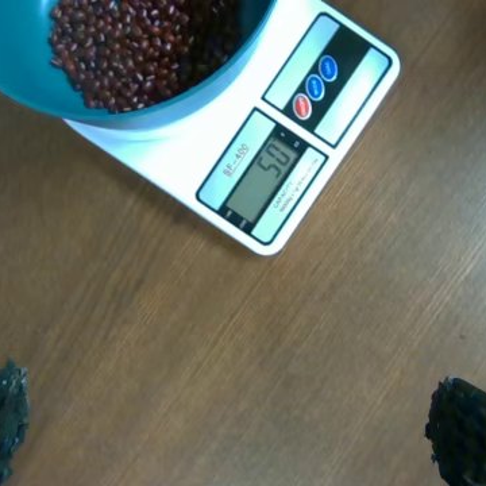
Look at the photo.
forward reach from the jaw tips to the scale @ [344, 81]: 21.8 cm.
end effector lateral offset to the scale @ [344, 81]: Right by 6.8 cm.
